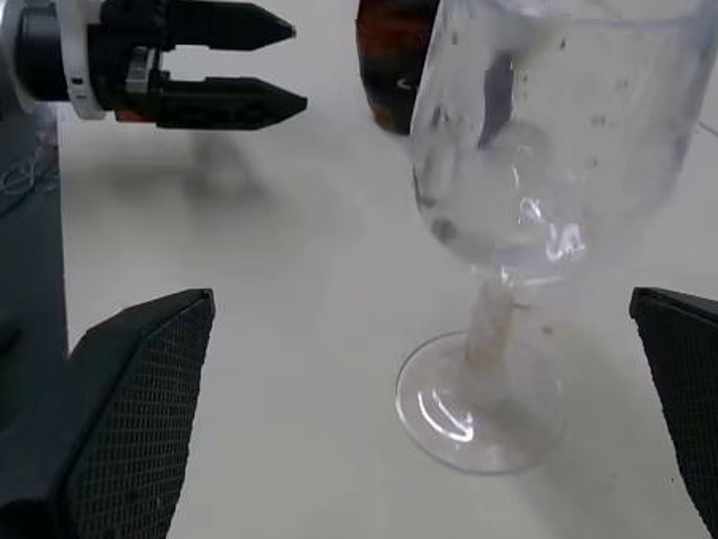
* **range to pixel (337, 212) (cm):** 34.7
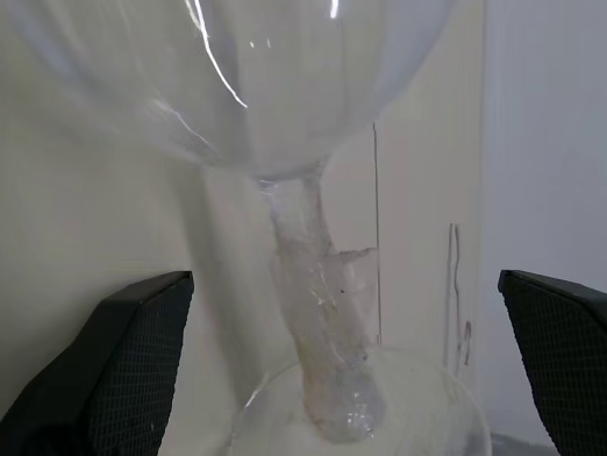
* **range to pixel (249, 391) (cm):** 14.9
